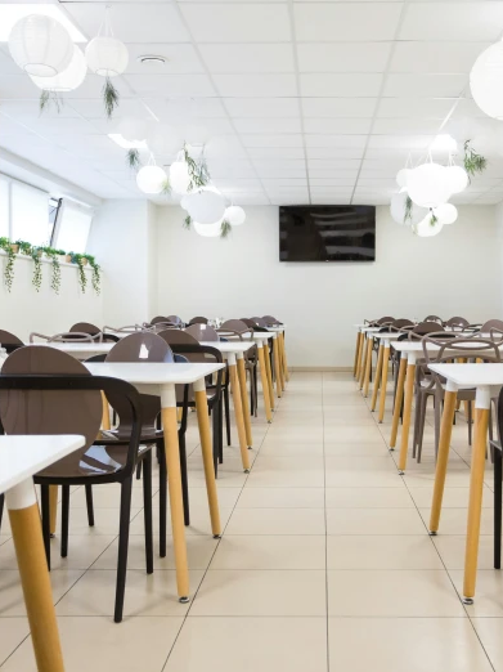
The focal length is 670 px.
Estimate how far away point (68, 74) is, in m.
3.297
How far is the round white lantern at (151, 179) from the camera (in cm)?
526.2
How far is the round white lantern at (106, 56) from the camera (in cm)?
331.4
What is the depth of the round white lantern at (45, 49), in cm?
295.1
